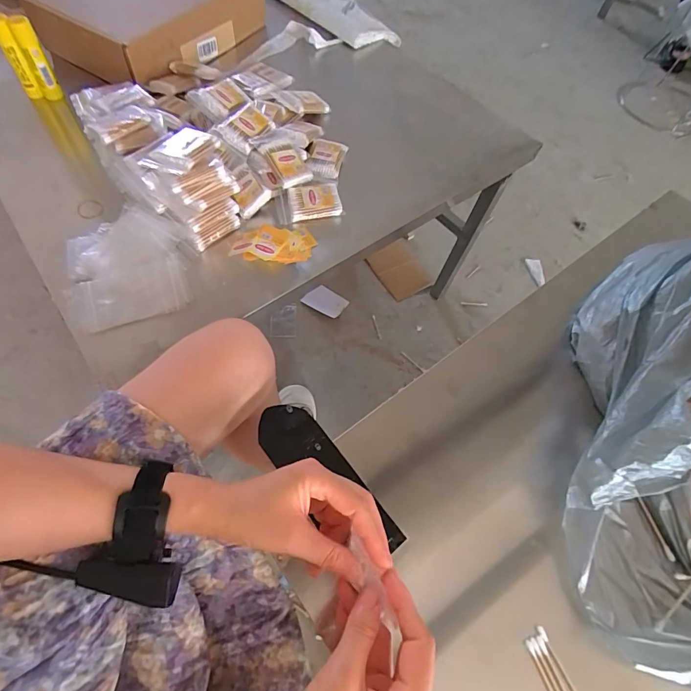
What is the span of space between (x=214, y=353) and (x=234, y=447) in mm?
154

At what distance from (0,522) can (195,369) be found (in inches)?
6.97

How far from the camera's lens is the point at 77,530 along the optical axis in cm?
26.9

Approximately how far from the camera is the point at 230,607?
384mm

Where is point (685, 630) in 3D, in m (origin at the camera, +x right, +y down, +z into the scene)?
(0.294, 0.248, 0.368)

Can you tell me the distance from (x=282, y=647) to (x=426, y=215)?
1.864 ft

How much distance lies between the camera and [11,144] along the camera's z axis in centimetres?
59.4

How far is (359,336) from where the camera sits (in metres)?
1.04

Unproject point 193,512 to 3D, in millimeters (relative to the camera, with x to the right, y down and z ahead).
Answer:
(-114, 123, 287)

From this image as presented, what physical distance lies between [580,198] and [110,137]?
152.7 centimetres

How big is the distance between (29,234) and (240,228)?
0.28 meters

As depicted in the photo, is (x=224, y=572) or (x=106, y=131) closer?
(x=224, y=572)

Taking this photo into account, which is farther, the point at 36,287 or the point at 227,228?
the point at 36,287

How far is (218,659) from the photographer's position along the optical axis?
375 mm

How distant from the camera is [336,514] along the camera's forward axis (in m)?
0.33

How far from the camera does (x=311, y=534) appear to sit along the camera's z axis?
280 millimetres

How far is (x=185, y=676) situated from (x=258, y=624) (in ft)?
0.23

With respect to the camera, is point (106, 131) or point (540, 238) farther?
point (540, 238)

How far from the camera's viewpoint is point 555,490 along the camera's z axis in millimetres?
424

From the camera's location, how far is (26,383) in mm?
916

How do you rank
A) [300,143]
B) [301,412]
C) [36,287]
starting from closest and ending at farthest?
[301,412]
[300,143]
[36,287]

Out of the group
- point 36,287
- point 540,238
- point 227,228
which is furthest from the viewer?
point 540,238

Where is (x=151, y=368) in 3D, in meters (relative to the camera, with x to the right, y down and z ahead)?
(-0.195, 0.022, 0.379)
